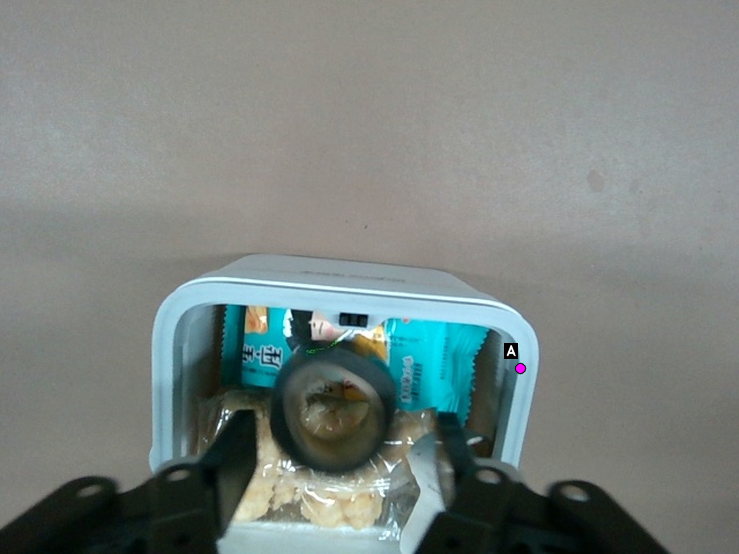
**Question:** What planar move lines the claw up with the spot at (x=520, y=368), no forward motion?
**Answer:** right: 6.7 cm, up: 2.8 cm

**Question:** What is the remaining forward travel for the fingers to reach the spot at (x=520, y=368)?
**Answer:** 0.9 cm

